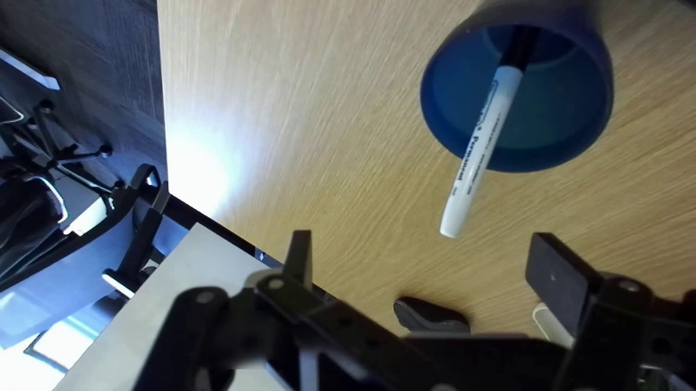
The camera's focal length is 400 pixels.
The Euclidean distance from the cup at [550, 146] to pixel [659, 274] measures 19 cm.
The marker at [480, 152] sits 18 cm from the camera.
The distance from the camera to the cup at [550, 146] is 19 cm.
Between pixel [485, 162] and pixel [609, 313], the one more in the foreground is pixel [609, 313].
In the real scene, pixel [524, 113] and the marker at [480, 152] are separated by 4 cm, point to point.
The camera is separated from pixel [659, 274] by 30 cm.
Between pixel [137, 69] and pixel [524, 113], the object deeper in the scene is pixel [137, 69].
